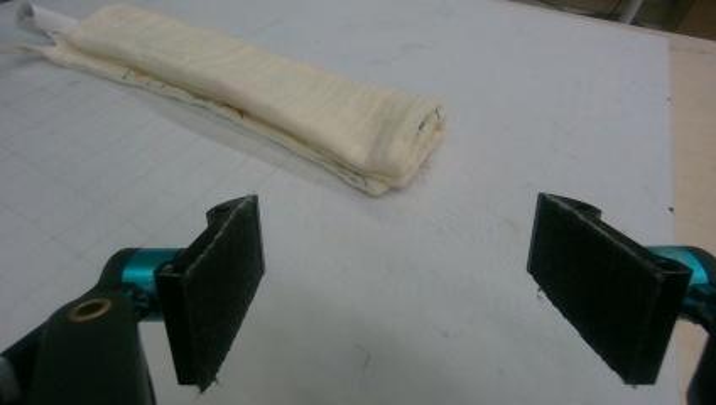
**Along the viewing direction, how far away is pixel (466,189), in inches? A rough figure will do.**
About 8 inches.

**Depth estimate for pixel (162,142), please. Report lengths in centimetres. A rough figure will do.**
About 22 centimetres.

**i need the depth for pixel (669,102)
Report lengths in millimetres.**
About 264 millimetres.

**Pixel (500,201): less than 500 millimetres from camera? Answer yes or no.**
Yes.

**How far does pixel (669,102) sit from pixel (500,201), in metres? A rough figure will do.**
About 0.18 metres.

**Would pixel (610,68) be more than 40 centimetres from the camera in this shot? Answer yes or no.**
No.

